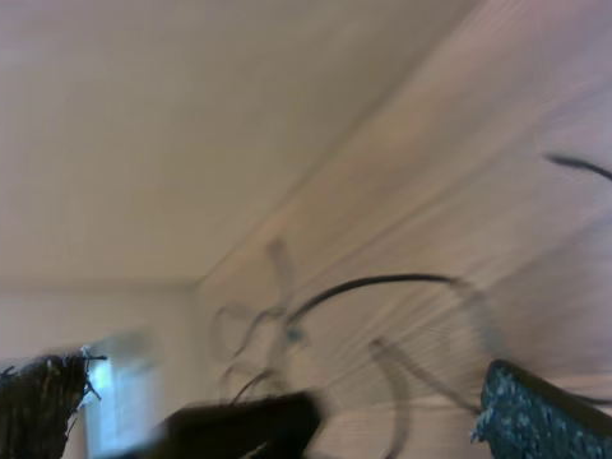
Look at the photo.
**Question:** Estimate how far from the lens pixel [575, 161] is. [centimeters]
**Answer:** 38.6 cm.

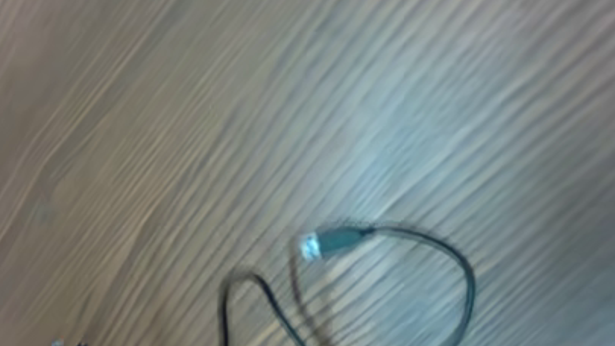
**Question:** Estimate how far from the lens pixel [298, 261] is. [centimeters]
**Answer:** 32.8 cm.

